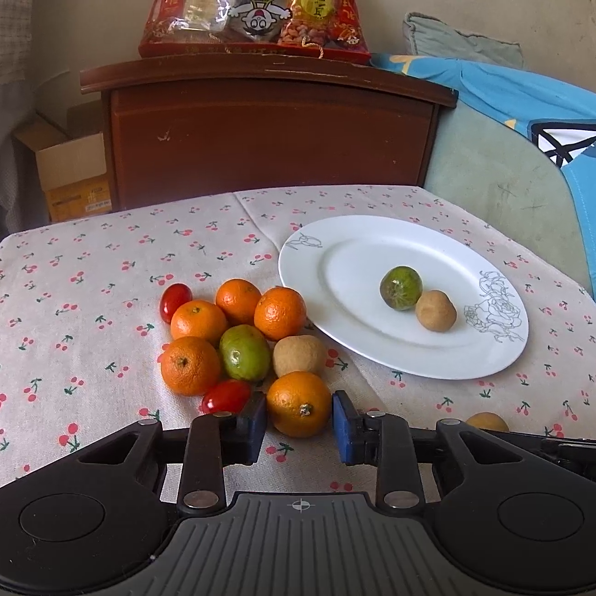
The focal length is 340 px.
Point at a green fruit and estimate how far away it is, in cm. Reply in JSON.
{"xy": [400, 288], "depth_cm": 21.9}
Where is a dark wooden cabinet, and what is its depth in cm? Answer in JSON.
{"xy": [265, 133], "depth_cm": 36.5}
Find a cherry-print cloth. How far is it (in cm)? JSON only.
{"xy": [73, 321], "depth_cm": 19.7}
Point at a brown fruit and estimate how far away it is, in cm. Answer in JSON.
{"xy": [436, 311], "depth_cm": 20.9}
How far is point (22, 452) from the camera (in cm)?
12.2
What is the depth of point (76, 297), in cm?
21.6
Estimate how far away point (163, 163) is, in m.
0.347
